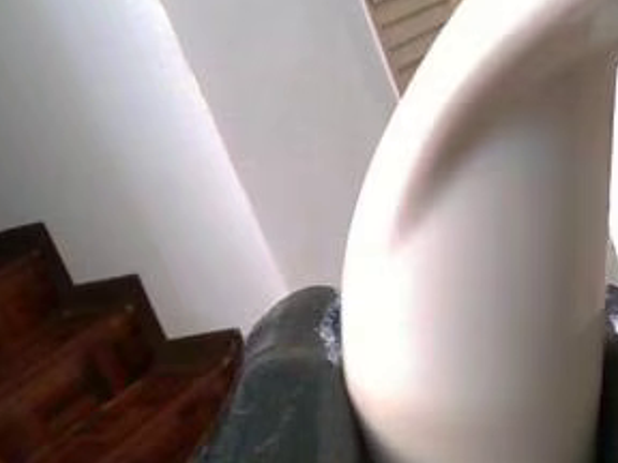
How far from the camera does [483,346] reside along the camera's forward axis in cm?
6.1

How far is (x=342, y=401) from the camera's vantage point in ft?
0.234

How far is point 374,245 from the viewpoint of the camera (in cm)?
6.5

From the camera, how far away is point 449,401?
6.3cm

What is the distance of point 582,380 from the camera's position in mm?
65

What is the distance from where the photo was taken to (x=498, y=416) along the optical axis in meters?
0.063

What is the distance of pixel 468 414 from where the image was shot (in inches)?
2.48
